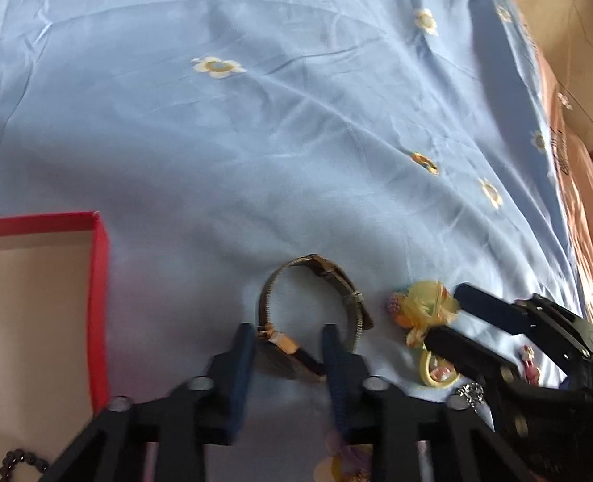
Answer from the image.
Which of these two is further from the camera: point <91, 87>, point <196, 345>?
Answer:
Point <91, 87>.
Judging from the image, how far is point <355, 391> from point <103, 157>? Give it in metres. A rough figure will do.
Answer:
My estimate is 0.18m.
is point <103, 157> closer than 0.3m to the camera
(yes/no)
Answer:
yes
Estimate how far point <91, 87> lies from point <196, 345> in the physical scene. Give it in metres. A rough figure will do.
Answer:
Around 0.22m, point to point.
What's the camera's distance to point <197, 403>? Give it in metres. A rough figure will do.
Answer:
The camera is 0.07m from point <197, 403>.
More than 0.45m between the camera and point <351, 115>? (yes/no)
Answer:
no
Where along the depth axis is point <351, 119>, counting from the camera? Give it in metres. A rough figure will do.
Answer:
That's 0.22m.
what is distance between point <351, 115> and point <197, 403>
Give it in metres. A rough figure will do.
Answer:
0.24m
